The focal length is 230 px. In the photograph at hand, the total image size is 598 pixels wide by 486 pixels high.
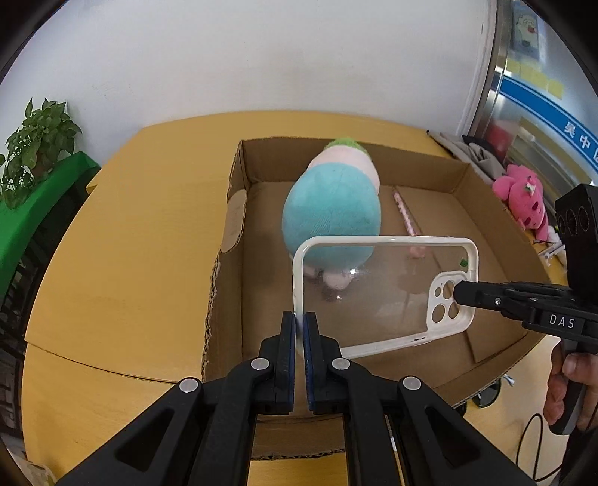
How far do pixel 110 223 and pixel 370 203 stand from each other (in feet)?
1.325

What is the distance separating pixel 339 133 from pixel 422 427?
26.19 inches

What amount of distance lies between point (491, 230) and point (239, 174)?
0.448 m

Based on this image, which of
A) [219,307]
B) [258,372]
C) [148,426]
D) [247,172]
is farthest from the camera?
[247,172]

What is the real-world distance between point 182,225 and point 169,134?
18.01 inches

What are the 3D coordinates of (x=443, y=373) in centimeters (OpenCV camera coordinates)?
(16.0, 12.6, 18.9)

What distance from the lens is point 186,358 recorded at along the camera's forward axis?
0.193m

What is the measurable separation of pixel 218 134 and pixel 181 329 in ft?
1.683

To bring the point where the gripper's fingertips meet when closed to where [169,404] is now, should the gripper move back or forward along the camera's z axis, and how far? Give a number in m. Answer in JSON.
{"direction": "back", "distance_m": 0.082}

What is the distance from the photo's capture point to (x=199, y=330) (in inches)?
8.37

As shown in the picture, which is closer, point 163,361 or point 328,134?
point 163,361

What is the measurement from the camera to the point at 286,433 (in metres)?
0.157

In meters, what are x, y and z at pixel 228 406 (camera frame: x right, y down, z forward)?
(-0.018, 0.041, 0.051)

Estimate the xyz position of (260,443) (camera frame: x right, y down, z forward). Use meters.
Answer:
(-0.031, 0.161, 0.149)

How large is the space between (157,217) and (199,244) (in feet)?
0.343

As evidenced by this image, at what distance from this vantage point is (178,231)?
29.5 centimetres

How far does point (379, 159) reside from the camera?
1.133 feet

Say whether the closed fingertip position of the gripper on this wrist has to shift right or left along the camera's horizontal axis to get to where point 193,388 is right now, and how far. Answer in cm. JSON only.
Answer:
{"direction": "left", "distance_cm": 3.2}

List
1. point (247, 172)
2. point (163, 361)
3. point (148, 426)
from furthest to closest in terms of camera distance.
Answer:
point (247, 172) → point (163, 361) → point (148, 426)

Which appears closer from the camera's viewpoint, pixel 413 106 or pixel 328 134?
pixel 328 134

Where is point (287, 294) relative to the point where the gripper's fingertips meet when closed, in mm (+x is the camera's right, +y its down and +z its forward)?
(-9, 5, 111)

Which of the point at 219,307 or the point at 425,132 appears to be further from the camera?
the point at 425,132

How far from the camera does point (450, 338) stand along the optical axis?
0.704ft

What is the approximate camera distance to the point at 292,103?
2.216ft

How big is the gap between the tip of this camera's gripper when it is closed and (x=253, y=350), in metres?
0.097

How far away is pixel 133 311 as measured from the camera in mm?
215

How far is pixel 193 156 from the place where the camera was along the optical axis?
438 mm
